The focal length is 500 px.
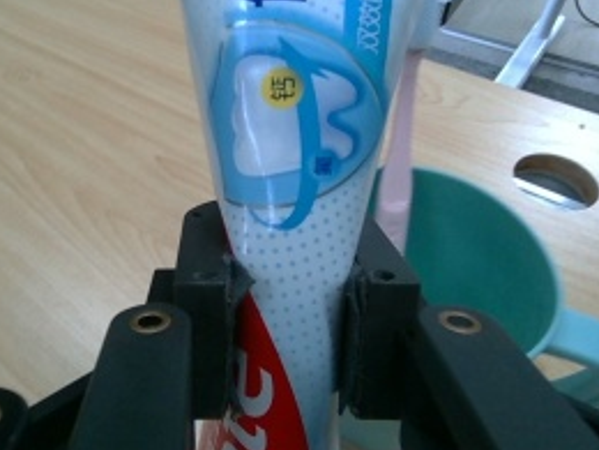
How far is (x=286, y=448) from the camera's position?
0.08m

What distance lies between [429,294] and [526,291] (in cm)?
5.4

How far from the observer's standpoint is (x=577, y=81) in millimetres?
1466

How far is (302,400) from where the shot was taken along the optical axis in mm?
75

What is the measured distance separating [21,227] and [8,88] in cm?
15.5

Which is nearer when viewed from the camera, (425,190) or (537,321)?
(537,321)

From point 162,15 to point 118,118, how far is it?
0.15 metres

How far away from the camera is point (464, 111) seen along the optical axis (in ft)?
1.25

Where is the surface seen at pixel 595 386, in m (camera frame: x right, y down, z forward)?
(0.100, 0.055, 0.188)

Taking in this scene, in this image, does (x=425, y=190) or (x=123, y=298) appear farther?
(x=123, y=298)

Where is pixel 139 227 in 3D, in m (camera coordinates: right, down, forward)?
(-0.098, 0.001, 0.296)

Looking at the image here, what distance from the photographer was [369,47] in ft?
0.21

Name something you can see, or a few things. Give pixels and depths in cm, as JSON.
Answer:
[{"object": "teal mug", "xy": [480, 271], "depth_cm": 21.0}, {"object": "toothpaste tube", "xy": [296, 201], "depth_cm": 6.8}]

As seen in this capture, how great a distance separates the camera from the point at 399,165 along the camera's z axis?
0.621ft

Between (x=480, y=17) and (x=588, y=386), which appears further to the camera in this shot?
(x=480, y=17)

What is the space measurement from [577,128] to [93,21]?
0.41m

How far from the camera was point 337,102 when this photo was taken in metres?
0.06

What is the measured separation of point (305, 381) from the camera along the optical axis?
75 mm
